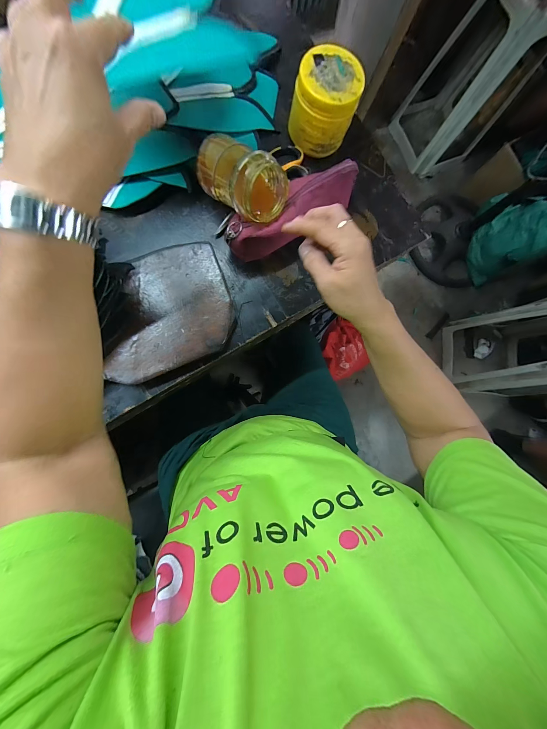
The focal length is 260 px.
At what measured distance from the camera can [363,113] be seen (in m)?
1.137

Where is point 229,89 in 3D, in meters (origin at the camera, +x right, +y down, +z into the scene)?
(-0.071, -0.435, 0.410)

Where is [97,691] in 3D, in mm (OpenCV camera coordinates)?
(-92, 172, 129)

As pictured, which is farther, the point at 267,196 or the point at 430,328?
the point at 430,328

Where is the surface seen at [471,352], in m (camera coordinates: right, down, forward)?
(0.968, -0.059, 1.281)

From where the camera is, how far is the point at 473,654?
0.451 ft

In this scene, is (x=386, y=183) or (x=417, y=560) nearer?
(x=417, y=560)

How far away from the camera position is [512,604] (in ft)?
0.493

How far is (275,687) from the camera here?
0.138 m

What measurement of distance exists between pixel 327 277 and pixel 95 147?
0.695 feet

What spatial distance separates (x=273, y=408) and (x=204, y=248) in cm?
32.0

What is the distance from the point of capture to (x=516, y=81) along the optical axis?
48.85 inches

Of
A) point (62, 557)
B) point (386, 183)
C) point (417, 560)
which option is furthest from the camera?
point (386, 183)

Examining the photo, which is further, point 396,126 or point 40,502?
point 396,126

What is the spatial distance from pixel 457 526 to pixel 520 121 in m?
1.952

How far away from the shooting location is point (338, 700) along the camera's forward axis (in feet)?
0.435

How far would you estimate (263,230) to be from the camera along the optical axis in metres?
0.359

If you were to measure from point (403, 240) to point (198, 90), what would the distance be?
1.314 feet

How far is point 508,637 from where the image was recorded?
14.0 centimetres

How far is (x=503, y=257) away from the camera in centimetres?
116.2

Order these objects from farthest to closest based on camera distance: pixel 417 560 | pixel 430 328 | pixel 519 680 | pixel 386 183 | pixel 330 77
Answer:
pixel 430 328
pixel 386 183
pixel 330 77
pixel 417 560
pixel 519 680

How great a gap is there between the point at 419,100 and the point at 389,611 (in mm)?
2215

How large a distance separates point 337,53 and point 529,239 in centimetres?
114.2
